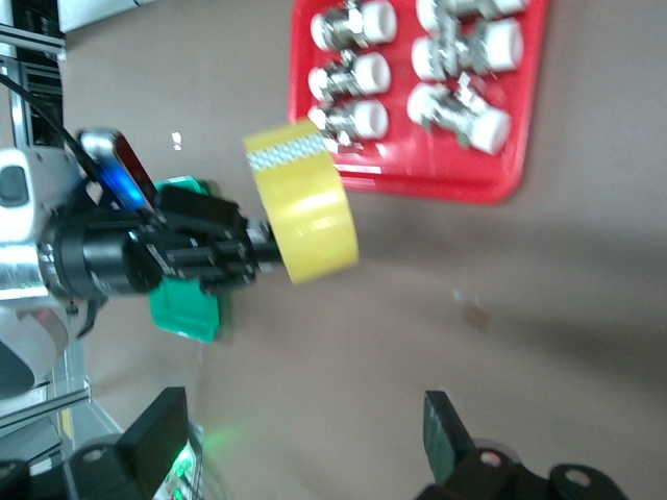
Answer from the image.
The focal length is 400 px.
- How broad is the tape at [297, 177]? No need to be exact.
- 5 cm
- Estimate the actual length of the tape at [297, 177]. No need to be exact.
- 10 cm
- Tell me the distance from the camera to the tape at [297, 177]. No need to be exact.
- 25 cm
